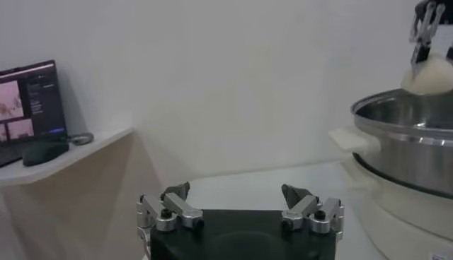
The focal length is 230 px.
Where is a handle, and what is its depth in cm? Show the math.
Pixel: (352, 140)
Endpoints: (329, 136), (379, 143)
Size in the image = sqrt((379 - 329)^2 + (143 - 136)^2) = 50 px
True size ≈ 7.0 cm
Distance = focal length * true size / size in the image = 230 * 7.0 / 50 = 32.2 cm
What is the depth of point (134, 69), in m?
0.733
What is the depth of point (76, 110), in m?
0.805
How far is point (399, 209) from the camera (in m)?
0.295
